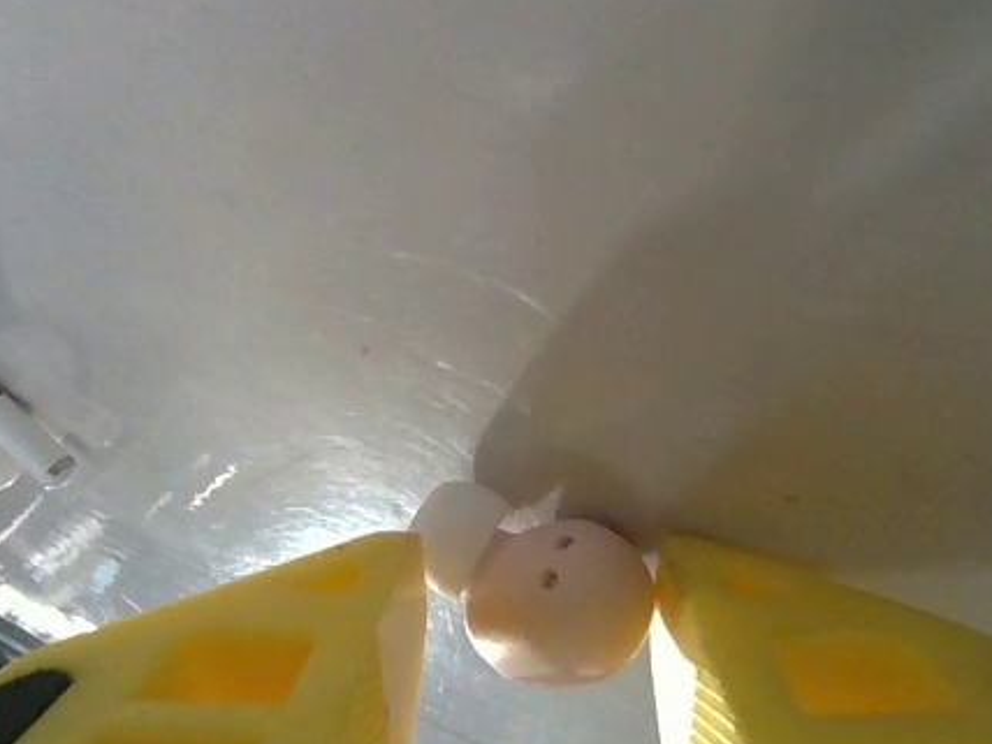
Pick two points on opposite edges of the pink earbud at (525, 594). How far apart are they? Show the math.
Real size ~ 1.6 cm
Opposite edges: (499, 674), (548, 524)
Size in the image = sqrt((548 - 499)**2 + (674 - 524)**2) = 158 px
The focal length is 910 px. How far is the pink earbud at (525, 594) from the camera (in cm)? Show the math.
Distance from the camera = focal length * real size / size in the image = 910 * 1.6 / 158 = 9.2 cm
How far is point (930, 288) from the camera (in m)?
0.060
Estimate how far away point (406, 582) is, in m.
0.083
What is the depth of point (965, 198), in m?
0.055
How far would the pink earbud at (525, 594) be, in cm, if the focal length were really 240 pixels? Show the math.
Distance from the camera = focal length * real size / size in the image = 240 * 1.6 / 158 = 2.4 cm
